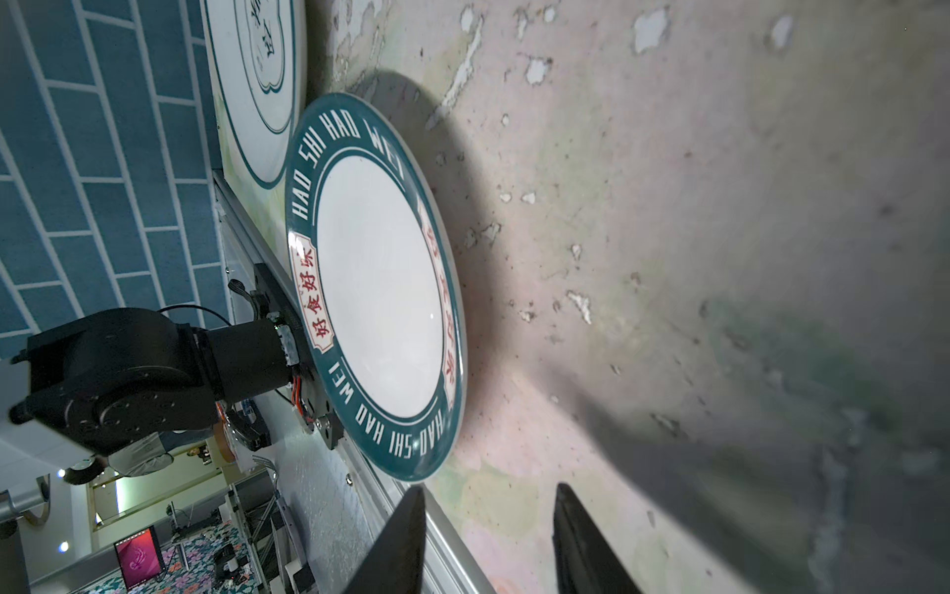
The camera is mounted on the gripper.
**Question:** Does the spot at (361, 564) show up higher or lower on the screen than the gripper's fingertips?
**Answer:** lower

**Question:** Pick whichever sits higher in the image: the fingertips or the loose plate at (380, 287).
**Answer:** the loose plate at (380, 287)

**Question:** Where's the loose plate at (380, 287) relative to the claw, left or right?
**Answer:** left

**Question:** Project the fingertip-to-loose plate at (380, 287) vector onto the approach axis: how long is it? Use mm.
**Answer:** 102 mm

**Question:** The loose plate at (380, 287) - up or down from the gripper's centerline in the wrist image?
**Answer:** up

